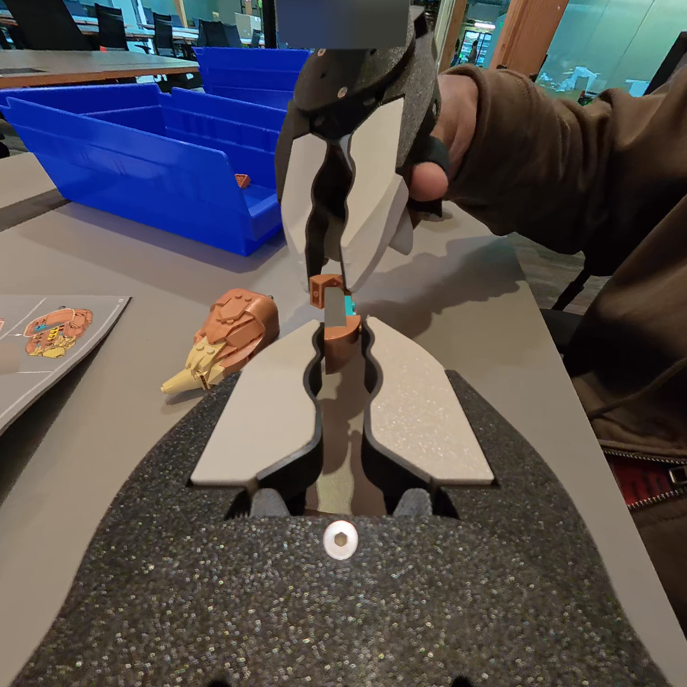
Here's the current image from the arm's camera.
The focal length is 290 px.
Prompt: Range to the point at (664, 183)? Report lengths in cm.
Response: ~24 cm

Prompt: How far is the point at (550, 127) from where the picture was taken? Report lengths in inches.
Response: ~9 in

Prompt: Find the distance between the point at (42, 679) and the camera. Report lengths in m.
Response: ~0.04 m

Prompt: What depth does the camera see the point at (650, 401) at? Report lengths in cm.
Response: ~21 cm

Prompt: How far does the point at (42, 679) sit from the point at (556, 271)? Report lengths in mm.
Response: ~2583 mm

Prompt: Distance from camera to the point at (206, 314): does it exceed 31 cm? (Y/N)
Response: N

